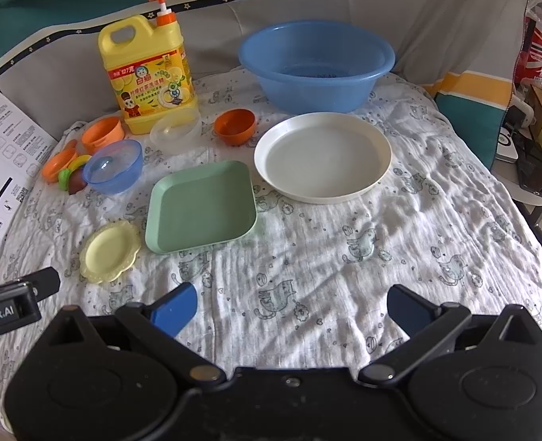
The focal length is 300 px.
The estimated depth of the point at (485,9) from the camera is 0.360 m.
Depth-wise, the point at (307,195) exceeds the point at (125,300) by 0.064 m.
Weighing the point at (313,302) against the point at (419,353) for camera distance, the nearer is the point at (419,353).
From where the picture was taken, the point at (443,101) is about 0.513 m away.
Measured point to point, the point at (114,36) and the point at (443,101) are 0.689 m apart.
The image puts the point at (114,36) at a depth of 0.438 m.
